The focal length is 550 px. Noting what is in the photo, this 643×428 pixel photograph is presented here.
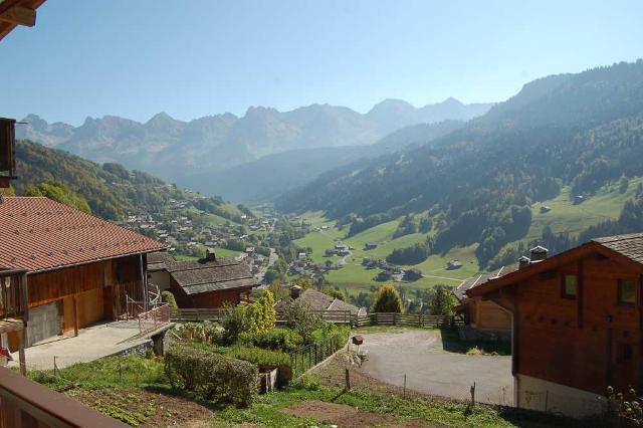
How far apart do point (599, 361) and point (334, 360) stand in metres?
12.6

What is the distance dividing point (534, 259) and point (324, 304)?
1872 cm

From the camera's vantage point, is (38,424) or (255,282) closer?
(38,424)

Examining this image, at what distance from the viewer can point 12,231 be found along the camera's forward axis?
23.1 metres

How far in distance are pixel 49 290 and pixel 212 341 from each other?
8.61 meters

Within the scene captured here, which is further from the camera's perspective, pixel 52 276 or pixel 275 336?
pixel 275 336

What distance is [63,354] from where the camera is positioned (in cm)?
2017

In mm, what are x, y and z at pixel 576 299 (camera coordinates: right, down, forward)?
(8634, 2912, 18688)

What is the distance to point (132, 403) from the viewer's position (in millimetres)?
14484

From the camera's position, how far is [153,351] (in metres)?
23.1

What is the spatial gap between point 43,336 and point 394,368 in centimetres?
1569

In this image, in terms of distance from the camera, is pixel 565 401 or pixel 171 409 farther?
pixel 565 401

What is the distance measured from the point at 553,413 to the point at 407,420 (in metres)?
5.20

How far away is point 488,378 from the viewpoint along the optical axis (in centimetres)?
2467

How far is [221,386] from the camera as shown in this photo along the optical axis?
55.3ft

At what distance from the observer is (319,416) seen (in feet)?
55.3

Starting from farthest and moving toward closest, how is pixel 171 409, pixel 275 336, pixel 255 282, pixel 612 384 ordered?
1. pixel 255 282
2. pixel 275 336
3. pixel 612 384
4. pixel 171 409

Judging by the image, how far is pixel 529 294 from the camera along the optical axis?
66.2 ft

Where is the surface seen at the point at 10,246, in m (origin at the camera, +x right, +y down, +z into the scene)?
(-12.23, 1.28, 21.69)

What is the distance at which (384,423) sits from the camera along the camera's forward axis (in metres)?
16.3

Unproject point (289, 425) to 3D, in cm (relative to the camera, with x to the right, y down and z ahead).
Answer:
(-85, 568, 1480)

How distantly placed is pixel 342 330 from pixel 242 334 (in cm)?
868

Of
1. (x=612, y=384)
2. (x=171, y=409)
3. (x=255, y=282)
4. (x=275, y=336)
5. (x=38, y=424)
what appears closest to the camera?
(x=38, y=424)
